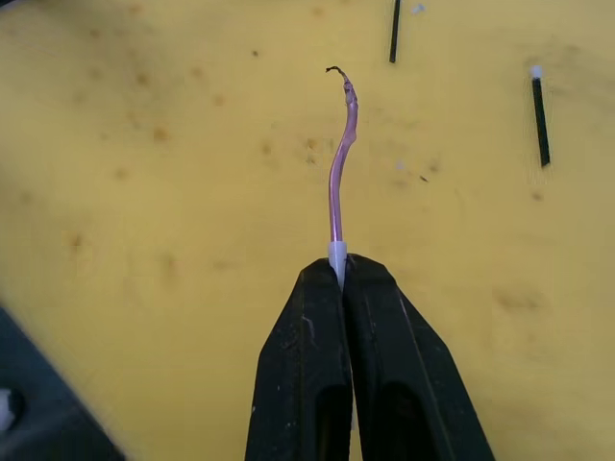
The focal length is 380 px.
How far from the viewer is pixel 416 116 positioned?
6.99 inches

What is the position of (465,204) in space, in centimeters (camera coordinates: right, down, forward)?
(6.9, -1.0, 16.4)

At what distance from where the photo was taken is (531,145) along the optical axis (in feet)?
0.59

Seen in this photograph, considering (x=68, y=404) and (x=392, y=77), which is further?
(x=392, y=77)

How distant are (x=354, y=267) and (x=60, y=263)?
0.12 m

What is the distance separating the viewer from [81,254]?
0.460ft

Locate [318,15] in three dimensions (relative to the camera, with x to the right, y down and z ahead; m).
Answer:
(0.005, -0.110, 0.194)

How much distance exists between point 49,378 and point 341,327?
114mm

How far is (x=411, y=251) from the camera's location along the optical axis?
0.15m

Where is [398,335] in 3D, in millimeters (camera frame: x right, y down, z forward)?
(16, 19, 67)

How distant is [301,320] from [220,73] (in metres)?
0.14

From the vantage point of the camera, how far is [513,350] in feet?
0.47

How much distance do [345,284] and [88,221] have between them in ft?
0.37

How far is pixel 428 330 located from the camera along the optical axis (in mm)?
70

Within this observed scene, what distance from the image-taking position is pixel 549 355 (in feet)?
0.47

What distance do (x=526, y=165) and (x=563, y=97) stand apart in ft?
0.17

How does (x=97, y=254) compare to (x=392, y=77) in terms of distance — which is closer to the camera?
(x=97, y=254)

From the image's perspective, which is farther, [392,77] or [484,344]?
[392,77]

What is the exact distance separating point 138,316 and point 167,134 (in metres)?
0.08

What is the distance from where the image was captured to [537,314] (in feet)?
0.49

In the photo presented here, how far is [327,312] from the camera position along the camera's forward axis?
7.3 cm
